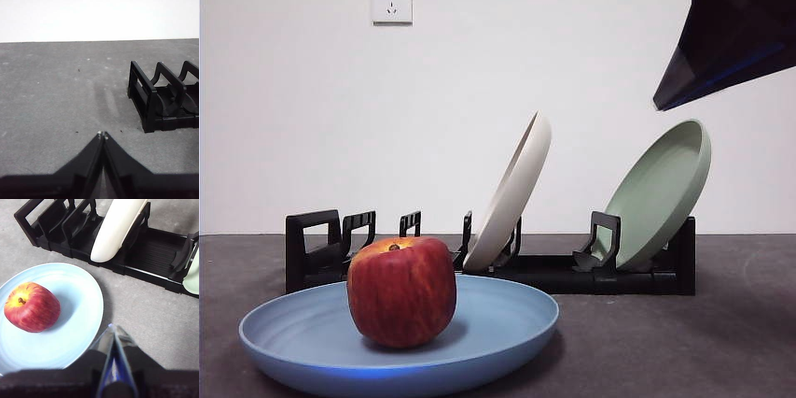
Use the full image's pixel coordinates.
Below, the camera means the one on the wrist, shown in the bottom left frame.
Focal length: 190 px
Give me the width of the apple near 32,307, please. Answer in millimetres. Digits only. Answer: 75
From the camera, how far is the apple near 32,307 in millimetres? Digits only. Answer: 261
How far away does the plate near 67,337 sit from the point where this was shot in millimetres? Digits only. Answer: 299
